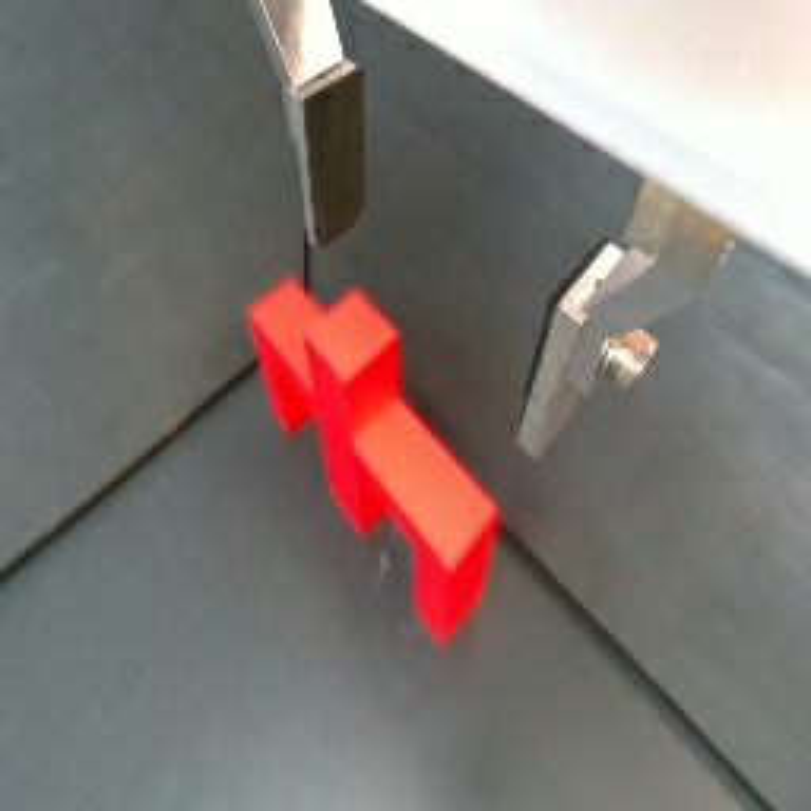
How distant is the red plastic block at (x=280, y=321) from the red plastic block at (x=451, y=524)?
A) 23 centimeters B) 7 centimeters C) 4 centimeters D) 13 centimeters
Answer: D) 13 centimeters
